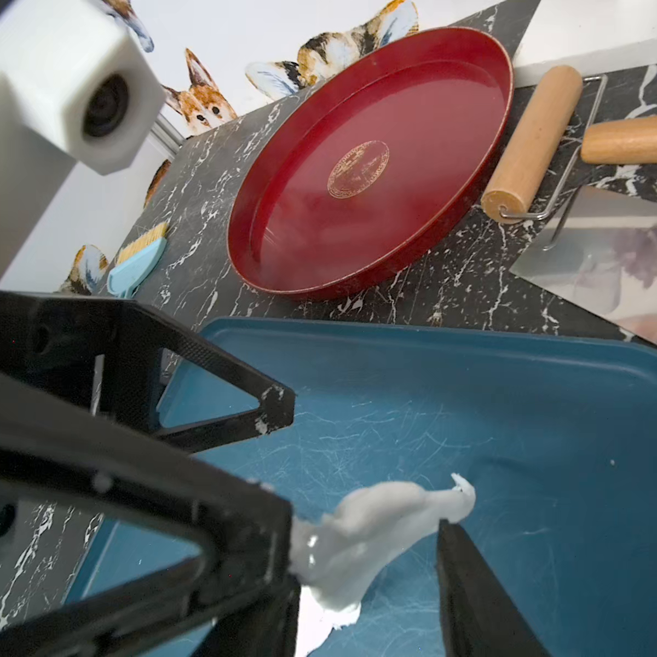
**Estimate how much forward motion is left before the fingertips draw even with the scratched blue plastic tray seen at (577, 427). Use mm. Roughly is fine. Answer in a sentence.**
That'd be 75 millimeters.

**does the gripper's pointing line pass within 50 millimeters of the scratched blue plastic tray seen at (577, 427)**
no

